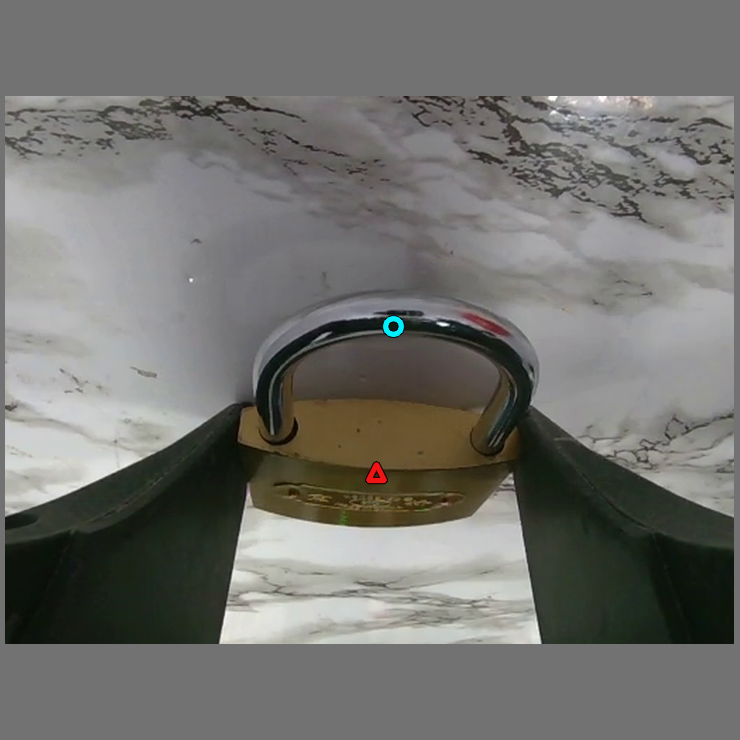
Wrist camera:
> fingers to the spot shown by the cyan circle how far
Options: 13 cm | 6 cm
6 cm
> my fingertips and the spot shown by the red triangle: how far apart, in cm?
3 cm
